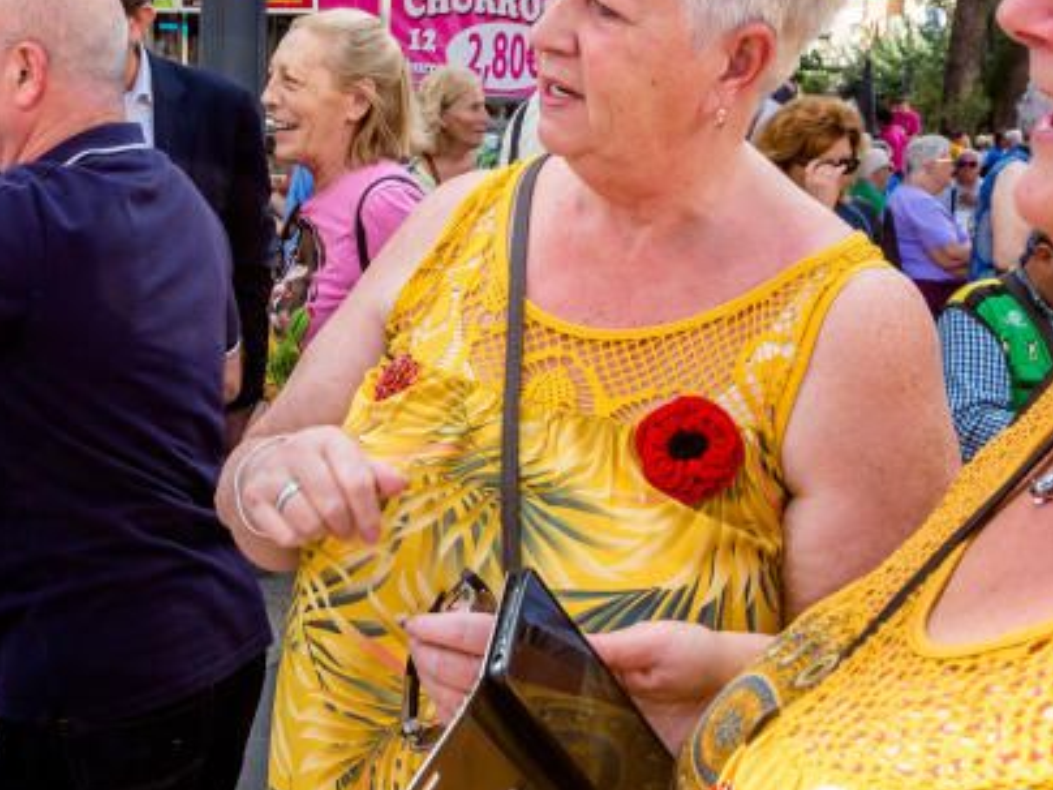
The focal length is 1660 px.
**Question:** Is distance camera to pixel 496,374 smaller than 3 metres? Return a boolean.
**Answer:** true

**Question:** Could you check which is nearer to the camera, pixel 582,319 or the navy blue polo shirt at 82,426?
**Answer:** Pixel 582,319 is in front.

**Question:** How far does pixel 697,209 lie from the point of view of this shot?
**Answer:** Close to 182.7 centimetres.

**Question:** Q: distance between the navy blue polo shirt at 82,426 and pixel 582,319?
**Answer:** Somewhere around 70.8 centimetres.

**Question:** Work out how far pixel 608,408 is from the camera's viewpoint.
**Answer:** Depth: 175.6 centimetres.

